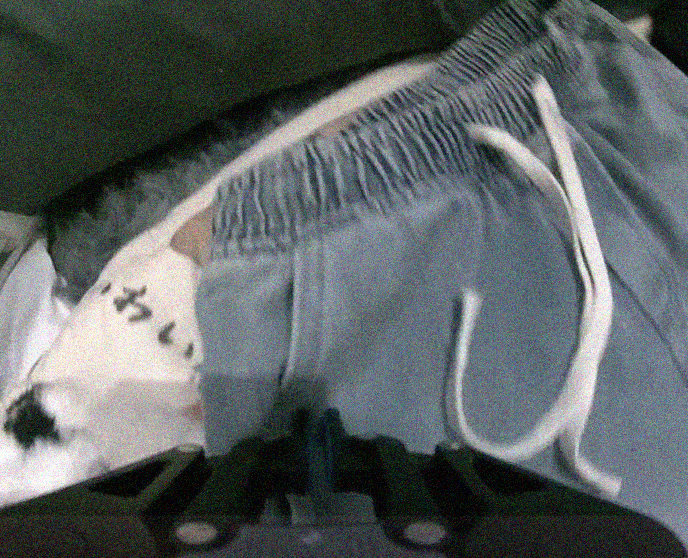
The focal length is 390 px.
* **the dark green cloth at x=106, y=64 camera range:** 13.2 cm
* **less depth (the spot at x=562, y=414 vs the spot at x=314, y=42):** the spot at x=562, y=414
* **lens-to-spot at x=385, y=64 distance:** 24.0 cm
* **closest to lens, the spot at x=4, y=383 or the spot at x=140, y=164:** the spot at x=4, y=383
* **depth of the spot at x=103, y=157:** 18.1 cm
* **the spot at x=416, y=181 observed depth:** 16.9 cm
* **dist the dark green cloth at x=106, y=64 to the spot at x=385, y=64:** 17.9 cm
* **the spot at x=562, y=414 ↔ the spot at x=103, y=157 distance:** 27.0 cm
